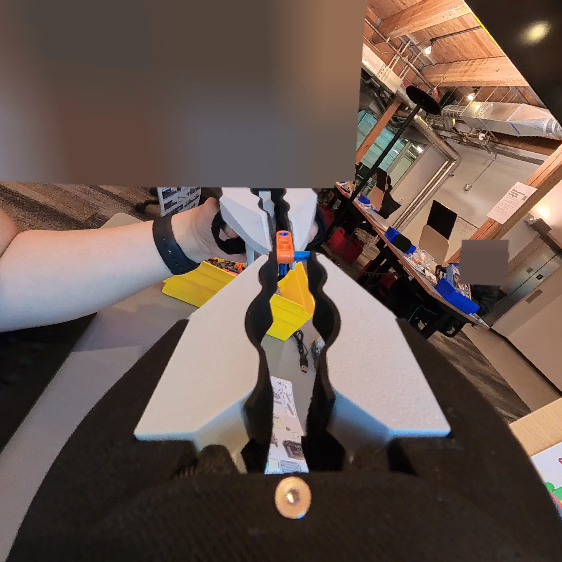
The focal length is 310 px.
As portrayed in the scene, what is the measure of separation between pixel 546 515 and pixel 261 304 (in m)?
0.081

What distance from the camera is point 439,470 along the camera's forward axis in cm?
5.5

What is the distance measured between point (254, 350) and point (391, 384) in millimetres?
36

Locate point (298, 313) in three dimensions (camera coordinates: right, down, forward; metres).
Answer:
(0.037, 0.062, 0.601)

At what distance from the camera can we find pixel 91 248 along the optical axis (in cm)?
31.6

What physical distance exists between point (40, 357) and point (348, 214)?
413.6 cm

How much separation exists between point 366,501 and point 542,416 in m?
0.485

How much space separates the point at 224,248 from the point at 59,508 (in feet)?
0.645

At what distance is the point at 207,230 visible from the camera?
0.959ft

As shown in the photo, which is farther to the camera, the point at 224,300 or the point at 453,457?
the point at 224,300

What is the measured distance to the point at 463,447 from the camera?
59 mm

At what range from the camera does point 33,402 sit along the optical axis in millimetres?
312

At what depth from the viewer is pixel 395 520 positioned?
1.82 inches

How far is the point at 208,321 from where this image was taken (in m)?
0.095

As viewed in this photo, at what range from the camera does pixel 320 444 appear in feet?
1.425

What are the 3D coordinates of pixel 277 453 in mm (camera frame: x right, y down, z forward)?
(-3, 232, 412)

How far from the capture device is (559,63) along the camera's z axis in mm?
2348

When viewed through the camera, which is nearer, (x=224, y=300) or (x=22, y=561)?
(x=22, y=561)

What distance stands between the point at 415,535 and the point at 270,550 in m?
0.022

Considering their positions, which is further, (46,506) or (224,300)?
(224,300)

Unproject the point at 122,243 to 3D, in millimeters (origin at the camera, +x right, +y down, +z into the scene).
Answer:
(-160, -39, 323)
